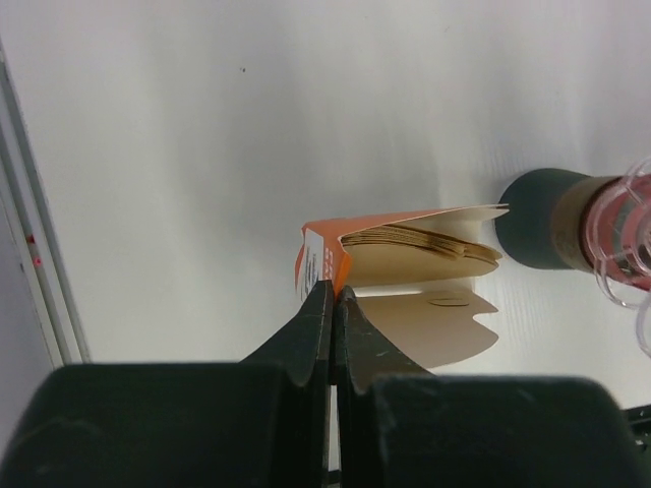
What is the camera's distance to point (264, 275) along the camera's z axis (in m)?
0.354

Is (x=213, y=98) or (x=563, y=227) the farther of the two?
(x=213, y=98)

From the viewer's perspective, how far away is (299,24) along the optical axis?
1.073ft

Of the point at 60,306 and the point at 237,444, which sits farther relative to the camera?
the point at 60,306

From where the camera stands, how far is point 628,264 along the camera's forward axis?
228 mm

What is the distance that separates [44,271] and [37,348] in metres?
0.080

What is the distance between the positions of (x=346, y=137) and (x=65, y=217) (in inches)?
9.90

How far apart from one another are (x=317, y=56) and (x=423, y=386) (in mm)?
344

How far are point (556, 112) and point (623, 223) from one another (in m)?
0.162

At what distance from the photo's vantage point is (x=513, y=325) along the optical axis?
1.217 ft

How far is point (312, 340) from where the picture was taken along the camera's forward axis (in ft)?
0.301

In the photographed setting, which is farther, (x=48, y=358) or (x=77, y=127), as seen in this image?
(x=48, y=358)

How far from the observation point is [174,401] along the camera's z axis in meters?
0.032

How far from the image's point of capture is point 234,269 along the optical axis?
1.154ft

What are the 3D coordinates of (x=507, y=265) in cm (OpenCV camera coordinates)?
(16.1, 1.9, 36.3)

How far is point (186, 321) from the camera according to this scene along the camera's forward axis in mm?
356

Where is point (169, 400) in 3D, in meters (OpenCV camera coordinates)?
(-0.013, 0.013, 0.032)
